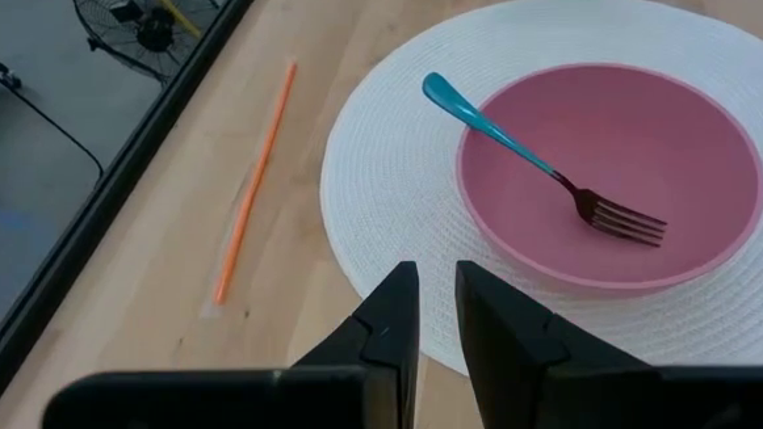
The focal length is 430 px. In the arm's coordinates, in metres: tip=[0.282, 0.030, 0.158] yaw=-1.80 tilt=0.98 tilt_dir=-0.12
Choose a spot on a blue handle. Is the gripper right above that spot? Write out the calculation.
Blue handle: pixel (437, 89)
Spot straight below the gripper: (462, 401)
Gap right in the picture: about 0.005 m (measured in the arm's xy plane; from this camera angle, the point appears left of the landing spot)
Gap up in the picture: about 0.148 m
Picture right, in the arm's axes = (cos(yaw), sin(yaw)) = (cos(-1.80), sin(-1.80)) = (-0.227, -0.974)
Picture up, in the arm's axes = (-sin(yaw), cos(yaw)) = (0.974, -0.227)
Move = gap right * picture right + gap up * picture up = 0.005 * (-0.227, -0.974) + 0.148 * (0.974, -0.227) = (0.143, -0.038) m
New position = tip + move = (0.282, 0.030) + (0.143, -0.038) = (0.425, -0.008) m
Distance to move = sqrt(0.143^2 + (-0.038)^2) = 0.148 m
Lined up (within 0.02 m)? 0.148 >= 0.02, so no
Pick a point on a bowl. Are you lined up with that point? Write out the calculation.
Bowl: pixel (628, 130)
Spot straight below the gripper: (462, 401)
Gap right in the picture: about 0.121 m
Gap up in the picture: about 0.144 m
Picture right, in the arm's axes = (cos(yaw), sin(yaw)) = (cos(-1.80), sin(-1.80)) = (-0.227, -0.974)
Picture up, in the arm's axes = (-sin(yaw), cos(yaw)) = (0.974, -0.227)
Move = gap right * picture right + gap up * picture up = 0.121 * (-0.227, -0.974) + 0.144 * (0.974, -0.227) = (0.113, -0.151) m
New position = tip + move = (0.282, 0.030) + (0.113, -0.151) = (0.395, -0.121) m
Distance to move = sqrt(0.113^2 + (-0.151)^2) = 0.189 m
Lined up (within 0.02 m)? 0.189 >= 0.02, so no
